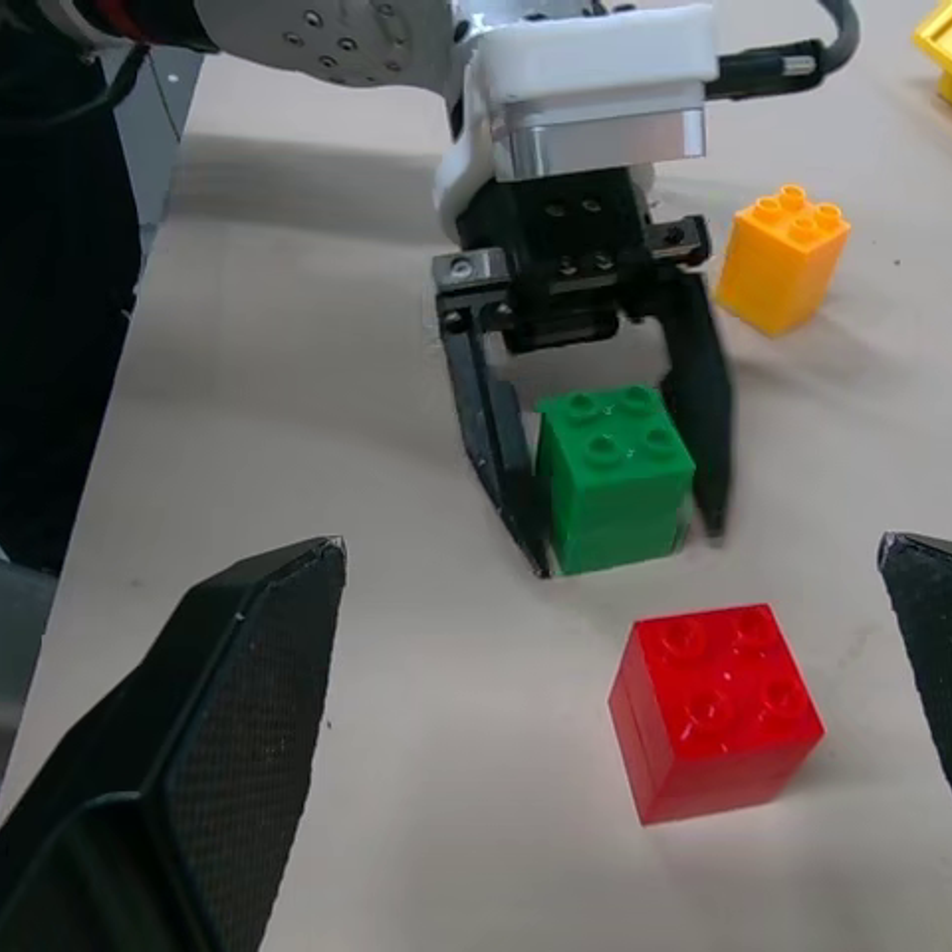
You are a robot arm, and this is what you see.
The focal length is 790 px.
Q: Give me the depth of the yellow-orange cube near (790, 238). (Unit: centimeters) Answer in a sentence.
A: The distance between the lens and the yellow-orange cube near (790, 238) is 26 centimeters.
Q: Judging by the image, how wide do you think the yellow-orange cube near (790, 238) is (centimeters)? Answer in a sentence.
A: In reality, the yellow-orange cube near (790, 238) is 4 centimeters wide.
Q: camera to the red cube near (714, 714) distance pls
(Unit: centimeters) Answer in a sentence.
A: From the lens, the red cube near (714, 714) is about 15 centimeters away.
